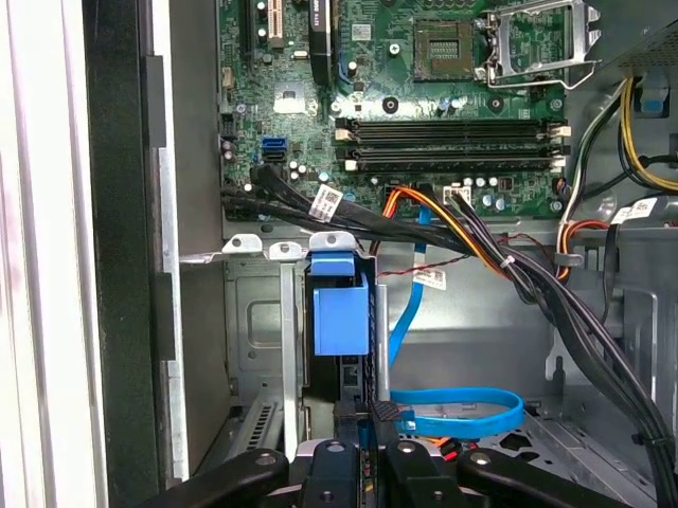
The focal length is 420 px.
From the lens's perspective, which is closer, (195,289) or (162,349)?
(162,349)

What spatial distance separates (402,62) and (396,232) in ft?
0.45

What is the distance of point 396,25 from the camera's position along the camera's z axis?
0.29 meters

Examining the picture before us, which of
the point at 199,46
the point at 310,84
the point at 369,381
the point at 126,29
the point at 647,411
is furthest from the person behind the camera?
the point at 310,84

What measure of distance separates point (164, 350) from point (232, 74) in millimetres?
217

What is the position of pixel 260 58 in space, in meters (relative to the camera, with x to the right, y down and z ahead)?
(-0.054, -0.141, 0.294)

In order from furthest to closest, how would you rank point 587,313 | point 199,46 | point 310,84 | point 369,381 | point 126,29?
1. point 310,84
2. point 199,46
3. point 587,313
4. point 369,381
5. point 126,29

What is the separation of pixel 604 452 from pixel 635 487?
0.04 meters

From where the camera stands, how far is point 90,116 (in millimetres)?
141

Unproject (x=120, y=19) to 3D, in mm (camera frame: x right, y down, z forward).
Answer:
(-73, -80, 140)

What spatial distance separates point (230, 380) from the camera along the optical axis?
0.32 m

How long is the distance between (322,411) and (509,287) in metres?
0.21

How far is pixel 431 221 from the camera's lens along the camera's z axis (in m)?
0.27

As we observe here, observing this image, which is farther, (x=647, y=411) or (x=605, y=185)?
(x=605, y=185)

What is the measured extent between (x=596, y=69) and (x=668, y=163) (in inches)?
3.93

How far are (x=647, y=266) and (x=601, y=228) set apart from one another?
0.05 m

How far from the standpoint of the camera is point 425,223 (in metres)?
0.26

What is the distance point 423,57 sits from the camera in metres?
0.29

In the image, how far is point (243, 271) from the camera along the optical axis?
1.039 feet

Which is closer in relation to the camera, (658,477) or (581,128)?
(658,477)

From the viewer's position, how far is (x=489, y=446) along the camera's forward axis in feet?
0.90

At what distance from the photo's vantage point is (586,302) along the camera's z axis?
0.26m

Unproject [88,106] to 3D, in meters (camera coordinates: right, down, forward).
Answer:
(-0.084, -0.052, 0.141)
